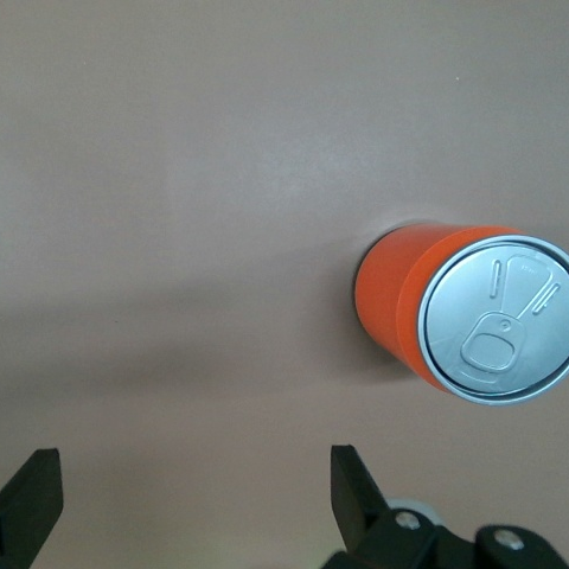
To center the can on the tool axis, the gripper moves 25.6 cm to the right and 0.8 cm up.
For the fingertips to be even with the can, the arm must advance 26.9 cm.
